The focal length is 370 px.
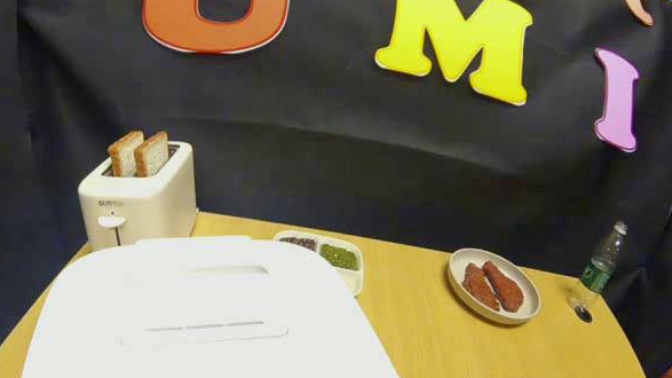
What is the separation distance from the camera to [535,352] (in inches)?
17.87

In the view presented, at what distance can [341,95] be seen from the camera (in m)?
0.663

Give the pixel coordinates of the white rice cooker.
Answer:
(206,353)

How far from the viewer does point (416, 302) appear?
1.668 feet

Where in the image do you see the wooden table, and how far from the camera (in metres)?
(401, 330), 0.444 metres

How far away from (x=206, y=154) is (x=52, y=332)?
0.533 metres

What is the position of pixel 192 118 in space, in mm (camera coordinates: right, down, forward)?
(-252, -157, 628)

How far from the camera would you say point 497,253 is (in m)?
0.831

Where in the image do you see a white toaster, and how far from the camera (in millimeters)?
[137,193], 376 millimeters

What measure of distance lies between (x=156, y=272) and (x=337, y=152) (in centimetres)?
50.4

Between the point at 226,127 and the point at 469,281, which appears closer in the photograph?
the point at 469,281

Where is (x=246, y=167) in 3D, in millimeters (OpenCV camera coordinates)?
(-165, -48, 674)

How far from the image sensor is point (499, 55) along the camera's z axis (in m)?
0.672

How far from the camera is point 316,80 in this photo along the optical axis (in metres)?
0.648

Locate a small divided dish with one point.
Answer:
(326,256)

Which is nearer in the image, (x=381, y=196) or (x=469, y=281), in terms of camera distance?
(x=469, y=281)

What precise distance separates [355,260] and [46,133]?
2.173 ft

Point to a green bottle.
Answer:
(601, 257)

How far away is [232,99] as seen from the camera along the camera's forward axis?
0.632 metres

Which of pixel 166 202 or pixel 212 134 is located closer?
pixel 166 202

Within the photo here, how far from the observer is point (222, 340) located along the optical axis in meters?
0.190

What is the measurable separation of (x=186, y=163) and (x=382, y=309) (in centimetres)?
36.3
